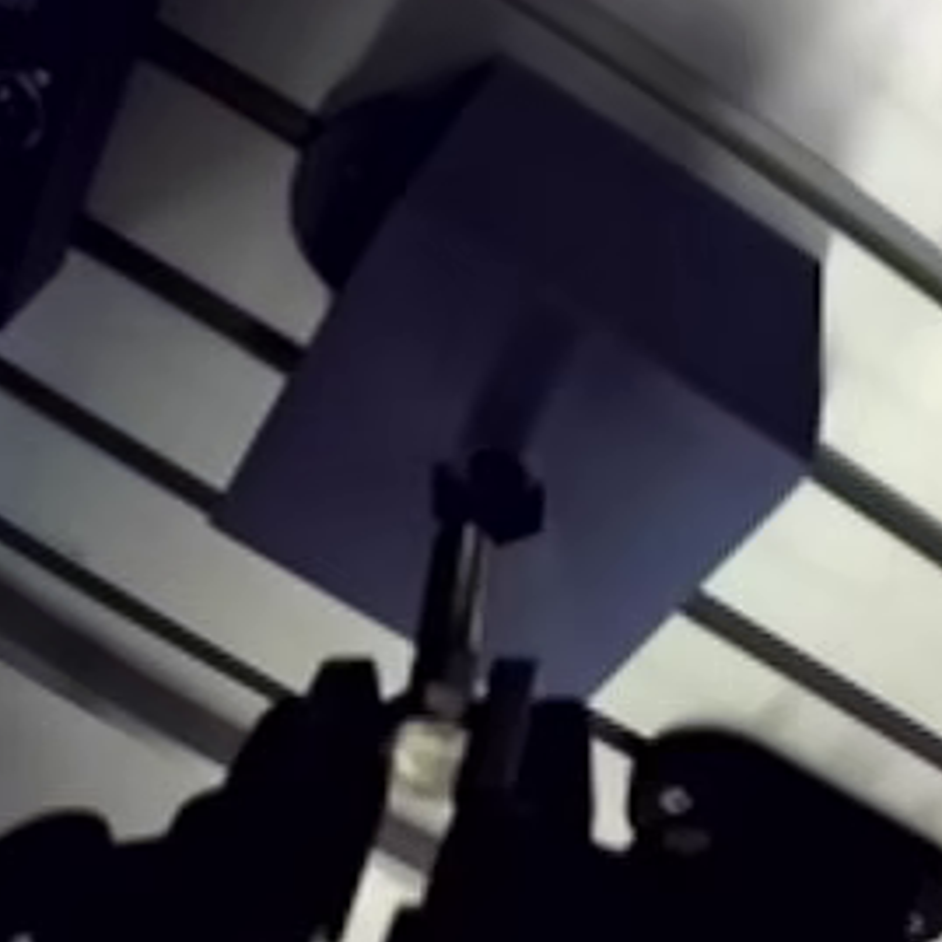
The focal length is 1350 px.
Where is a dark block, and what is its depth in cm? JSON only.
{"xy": [576, 306], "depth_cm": 19.1}
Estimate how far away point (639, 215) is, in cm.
22.1
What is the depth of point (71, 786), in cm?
37.2
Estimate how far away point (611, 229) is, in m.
0.212
